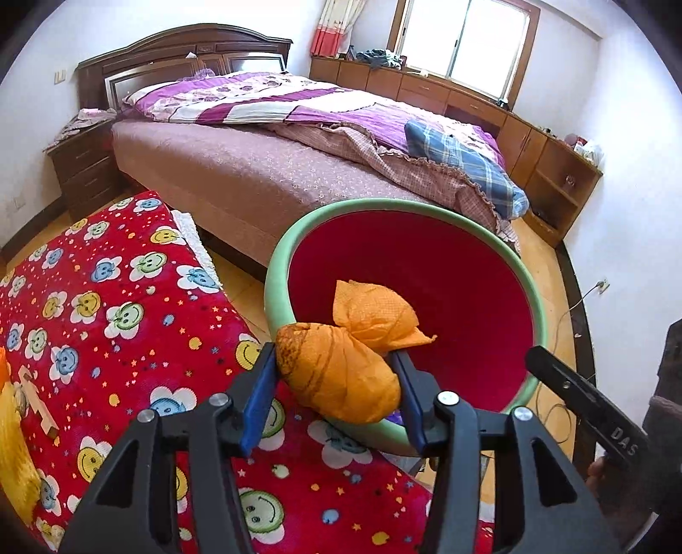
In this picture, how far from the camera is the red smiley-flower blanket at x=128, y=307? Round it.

Roughly 15 cm

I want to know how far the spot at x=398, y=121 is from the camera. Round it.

Roughly 97 cm

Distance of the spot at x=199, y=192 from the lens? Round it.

Roughly 72 cm

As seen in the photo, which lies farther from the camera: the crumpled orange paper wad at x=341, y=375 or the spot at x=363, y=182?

The spot at x=363, y=182

